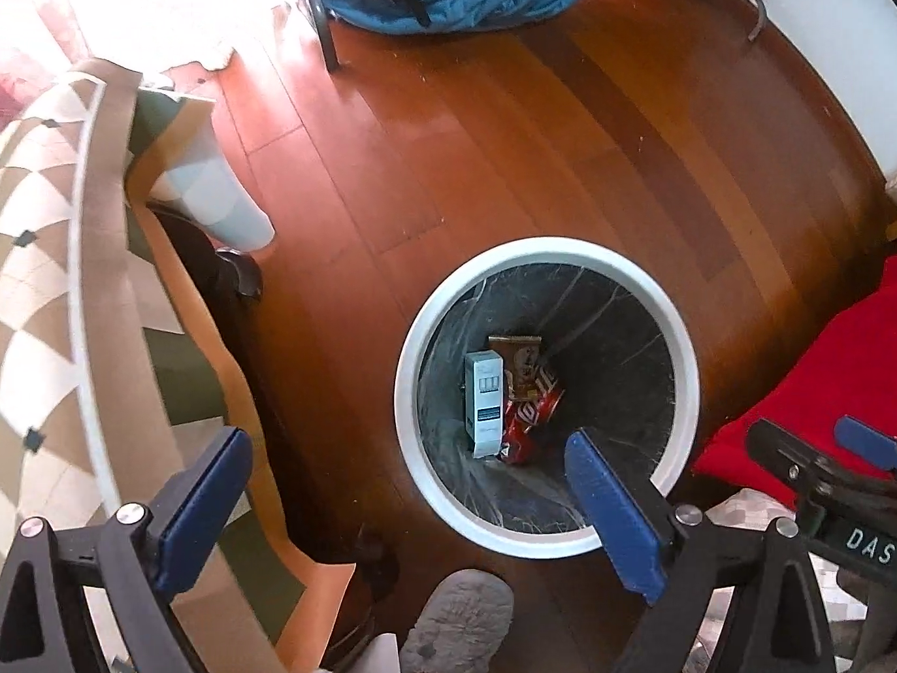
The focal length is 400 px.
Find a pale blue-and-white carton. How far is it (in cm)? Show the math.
Pixel: (483, 403)
Opposite edges: (464, 404), (504, 404)
Size in pixels = 504 - 464 = 40 px
Actual size ≈ 4.7 cm
Distance from the camera = focal length * actual size / size in pixels = 400 * 4.7 / 40 = 47.0 cm
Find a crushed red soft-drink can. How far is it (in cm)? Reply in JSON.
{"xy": [531, 418], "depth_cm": 46.8}
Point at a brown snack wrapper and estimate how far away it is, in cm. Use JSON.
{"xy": [519, 366], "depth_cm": 46.9}
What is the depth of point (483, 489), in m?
0.346
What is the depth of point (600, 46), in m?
0.682
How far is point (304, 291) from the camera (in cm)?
60.4
